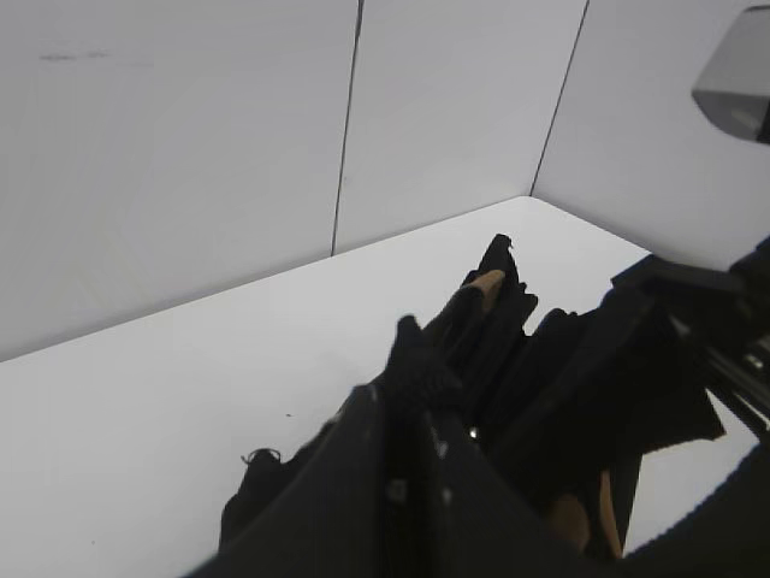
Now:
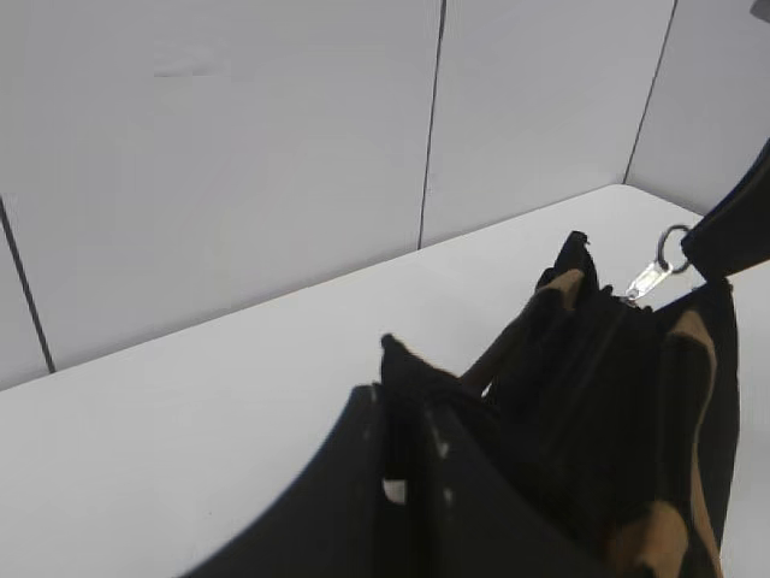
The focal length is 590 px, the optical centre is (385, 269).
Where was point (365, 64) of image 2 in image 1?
[277, 60]
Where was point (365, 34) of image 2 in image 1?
[277, 28]
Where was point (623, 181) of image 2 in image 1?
[530, 193]
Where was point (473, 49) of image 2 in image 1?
[389, 54]
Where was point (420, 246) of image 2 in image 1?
[333, 252]
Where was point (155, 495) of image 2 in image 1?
[29, 527]
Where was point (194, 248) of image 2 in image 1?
[82, 250]
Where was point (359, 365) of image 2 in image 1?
[267, 376]
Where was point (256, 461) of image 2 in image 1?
[149, 485]
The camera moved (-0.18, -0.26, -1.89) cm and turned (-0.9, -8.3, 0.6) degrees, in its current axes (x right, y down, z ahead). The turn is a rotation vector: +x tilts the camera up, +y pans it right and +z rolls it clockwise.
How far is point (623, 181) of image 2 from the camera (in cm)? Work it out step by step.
Match in image 1: (530, 193)
Lens distortion: small
With the camera's turn undone = (530, 193) rotated by (0.9, 8.3, -0.6) degrees = (624, 178)
Disparity in y = 178 − 181 = -3 px, too small to triangulate
Estimated depth ≈ 89.4 cm
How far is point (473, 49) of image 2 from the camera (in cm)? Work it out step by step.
Match in image 1: (389, 54)
Lens distortion: small
With the camera's turn undone = (389, 54) rotated by (0.9, 8.3, -0.6) degrees = (473, 40)
Disparity in y = 40 − 49 = -9 px, too small to triangulate
Estimated depth ≈ 61.4 cm
